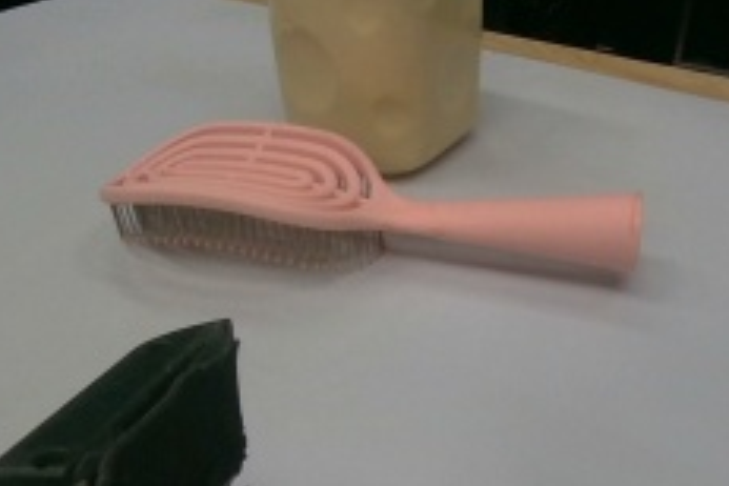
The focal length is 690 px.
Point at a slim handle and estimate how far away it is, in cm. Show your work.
Pixel: (515, 235)
Endpoints: (418, 233), (639, 233)
Span in pixels = 639 − 418 = 221 px
Real span ≈ 8.5 cm
Distance = focal length × real span / span in pixels = 690 × 8.5 / 221 = 26.5 cm
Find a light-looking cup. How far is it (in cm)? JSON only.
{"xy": [373, 42], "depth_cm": 29.3}
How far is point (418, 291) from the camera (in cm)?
27.3
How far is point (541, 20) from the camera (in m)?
1.845
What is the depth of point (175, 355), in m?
0.079
